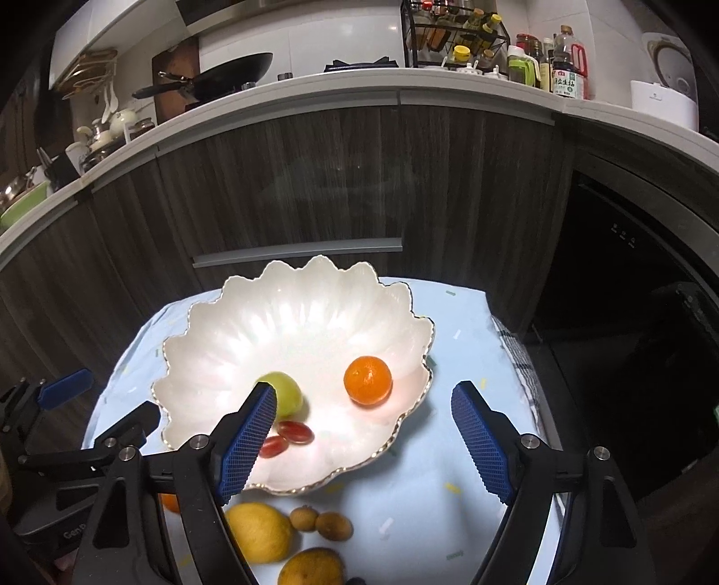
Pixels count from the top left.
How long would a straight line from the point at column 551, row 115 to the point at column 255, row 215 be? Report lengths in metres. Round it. 0.72
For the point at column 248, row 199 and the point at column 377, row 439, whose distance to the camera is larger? point at column 248, row 199
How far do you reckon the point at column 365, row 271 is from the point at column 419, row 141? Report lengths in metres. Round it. 0.34
